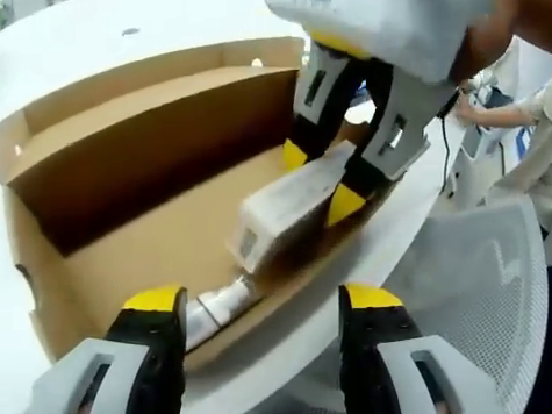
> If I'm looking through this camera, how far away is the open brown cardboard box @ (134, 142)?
15.9 cm.
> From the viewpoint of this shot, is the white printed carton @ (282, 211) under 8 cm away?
No.
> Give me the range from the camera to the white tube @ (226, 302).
16.5 cm.
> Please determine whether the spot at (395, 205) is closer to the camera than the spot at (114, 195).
No.
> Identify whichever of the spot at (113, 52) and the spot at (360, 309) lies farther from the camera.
The spot at (113, 52).
